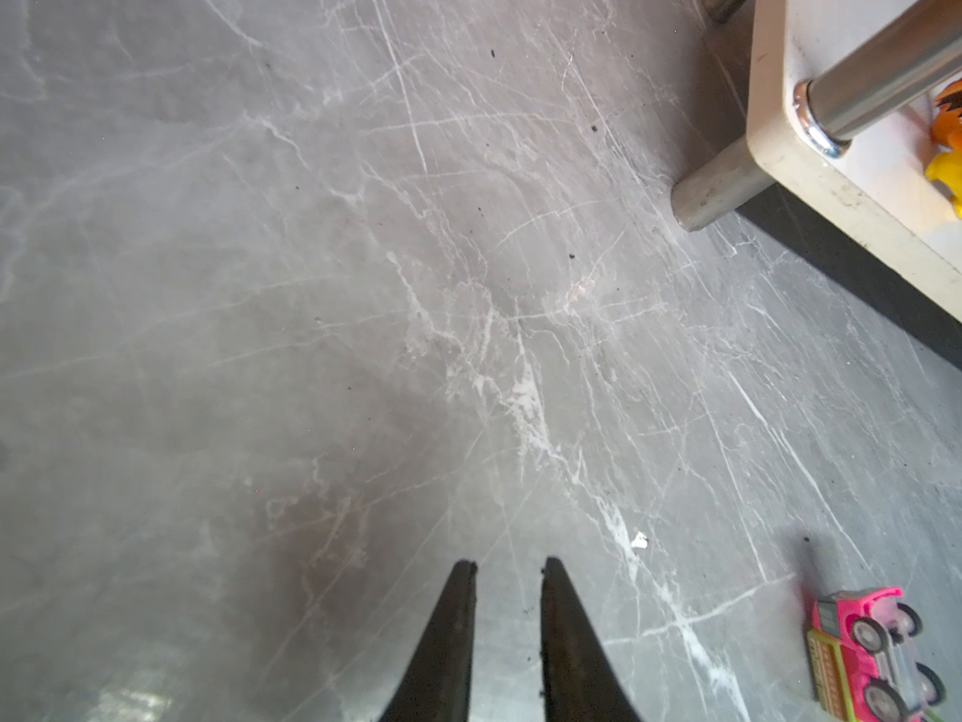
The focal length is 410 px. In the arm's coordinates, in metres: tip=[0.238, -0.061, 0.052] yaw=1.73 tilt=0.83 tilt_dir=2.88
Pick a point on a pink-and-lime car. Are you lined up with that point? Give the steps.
Pink-and-lime car: at (873, 682)
Spot straight below the gripper: (449, 552)
Offset right in the picture ~ 0.165 m
Offset up in the picture ~ -0.052 m
Picture right, in the arm's axes = (cos(yaw), sin(yaw)) = (cos(1.73), sin(1.73)) = (-0.159, 0.987)
Picture up, in the arm's axes = (-sin(yaw), cos(yaw)) = (-0.987, -0.159)
Move = offset right * picture right + offset up * picture up = 0.165 * (-0.159, 0.987) + (-0.052) * (-0.987, -0.159) = (0.025, 0.171) m
New position = tip + move = (0.238, -0.061) + (0.025, 0.171) = (0.263, 0.110) m
Length of the move = sqrt(0.025**2 + 0.171**2) = 0.173 m
Lined up (within 0.02 m)? 0.173 >= 0.02, so no
